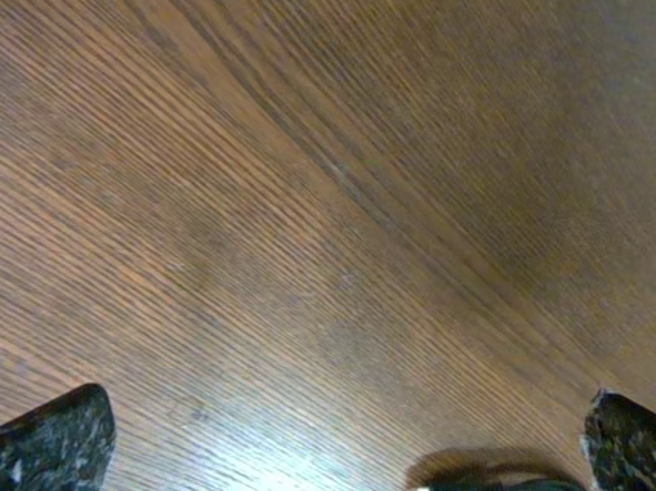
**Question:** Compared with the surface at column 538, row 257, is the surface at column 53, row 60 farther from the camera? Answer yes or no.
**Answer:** No

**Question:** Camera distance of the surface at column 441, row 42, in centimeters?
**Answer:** 18.6 centimeters

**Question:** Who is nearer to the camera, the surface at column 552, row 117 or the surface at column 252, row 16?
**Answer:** The surface at column 252, row 16

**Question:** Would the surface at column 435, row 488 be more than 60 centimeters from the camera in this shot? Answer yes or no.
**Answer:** No

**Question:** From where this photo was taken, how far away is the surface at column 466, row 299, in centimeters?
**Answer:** 21.9 centimeters

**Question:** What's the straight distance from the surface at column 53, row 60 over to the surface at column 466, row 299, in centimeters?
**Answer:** 17.6 centimeters

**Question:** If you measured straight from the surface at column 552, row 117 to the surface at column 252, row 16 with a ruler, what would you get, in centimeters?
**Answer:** 13.3 centimeters

